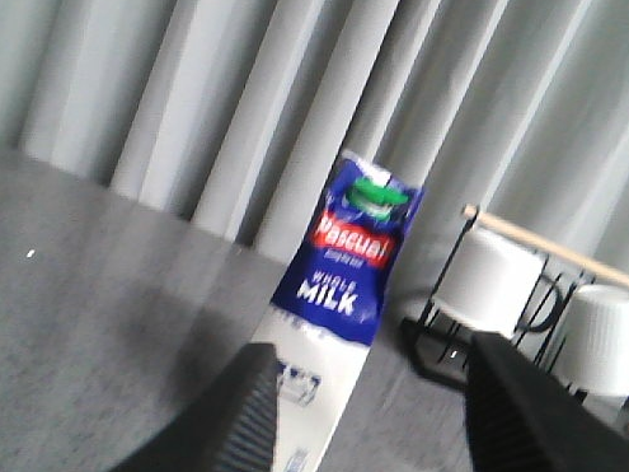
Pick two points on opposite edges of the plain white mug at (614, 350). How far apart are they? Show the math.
Physical size ~ 11.3 cm
Edge pixels: (607, 395), (625, 292)
Size in the image = sqrt((625 - 607)**2 + (395 - 292)**2) = 105 px
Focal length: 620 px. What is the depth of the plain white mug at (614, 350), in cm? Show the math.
Distance = focal length * physical size / size in the image = 620 * 11.3 / 105 = 66.7 cm
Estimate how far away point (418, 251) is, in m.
0.847
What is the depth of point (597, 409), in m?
0.836
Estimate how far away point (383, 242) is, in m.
0.376
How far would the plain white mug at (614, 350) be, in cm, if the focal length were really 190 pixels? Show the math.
Distance = focal length * physical size / size in the image = 190 * 11.3 / 105 = 20.4 cm
